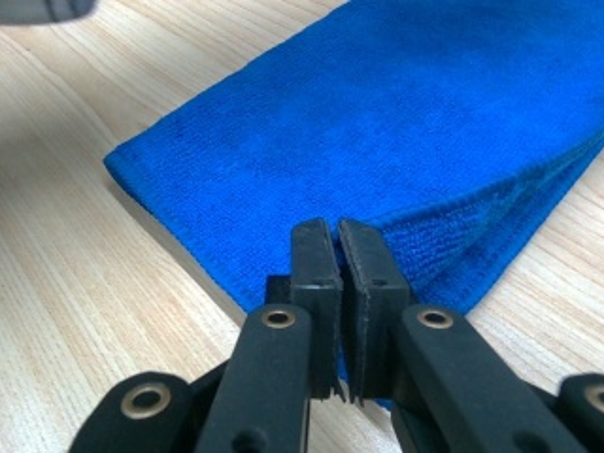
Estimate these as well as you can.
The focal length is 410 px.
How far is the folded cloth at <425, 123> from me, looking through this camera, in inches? about 7.0 inches
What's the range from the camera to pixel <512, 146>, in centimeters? about 16.6 centimeters
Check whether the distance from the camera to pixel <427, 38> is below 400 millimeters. yes
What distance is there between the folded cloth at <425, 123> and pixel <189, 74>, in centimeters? about 12.5 centimeters
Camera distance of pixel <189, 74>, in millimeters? about 216 millimeters
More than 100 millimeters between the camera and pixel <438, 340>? no
